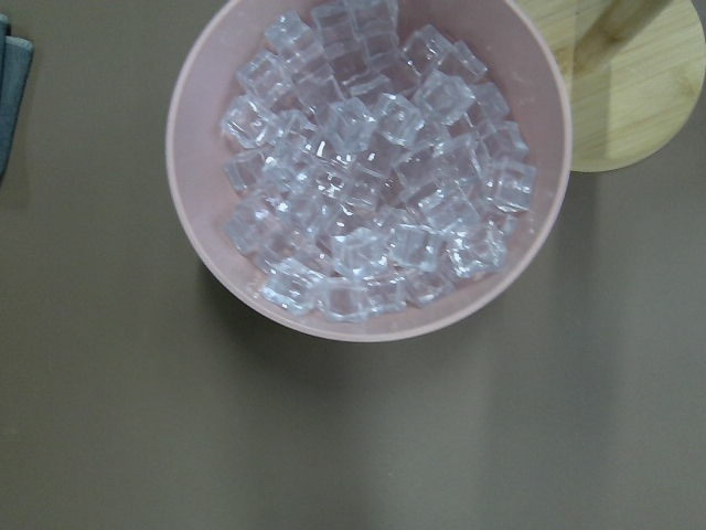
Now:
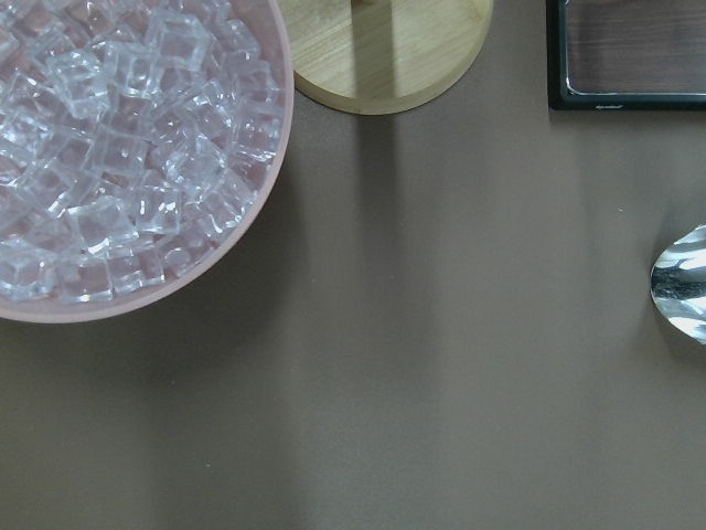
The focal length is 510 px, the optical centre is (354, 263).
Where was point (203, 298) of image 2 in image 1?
hidden
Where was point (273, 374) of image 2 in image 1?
[459, 400]
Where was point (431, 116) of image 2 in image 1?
[633, 178]
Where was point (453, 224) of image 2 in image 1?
[644, 282]
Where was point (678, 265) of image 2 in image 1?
out of view
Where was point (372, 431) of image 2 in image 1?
[546, 465]
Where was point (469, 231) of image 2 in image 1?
[658, 290]
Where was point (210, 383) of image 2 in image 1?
[401, 400]
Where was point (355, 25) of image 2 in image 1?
[575, 90]
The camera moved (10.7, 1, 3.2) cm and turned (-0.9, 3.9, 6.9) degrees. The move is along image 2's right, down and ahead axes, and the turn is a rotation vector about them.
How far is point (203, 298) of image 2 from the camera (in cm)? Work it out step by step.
Same point in image 1: hidden, so can't triangulate
Depth: about 31.6 cm
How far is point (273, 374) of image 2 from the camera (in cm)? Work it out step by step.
Same point in image 1: (459, 400)
Lens distortion: small
With the camera's turn undone = (459, 400) rotated by (0.9, -3.9, -6.9) degrees = (438, 379)
Shift in x = 438 - 273 = 165 px
Pixels from centre = 438 - 354 = 84 px
Depth = (focal length * move right - pixels from centre * move ahead) / shift = (510 * 10.7 - 84 * 3.2) / 165 = (5457 - 268.8) / 165 = 5188.2 / 165 = 31.4 cm
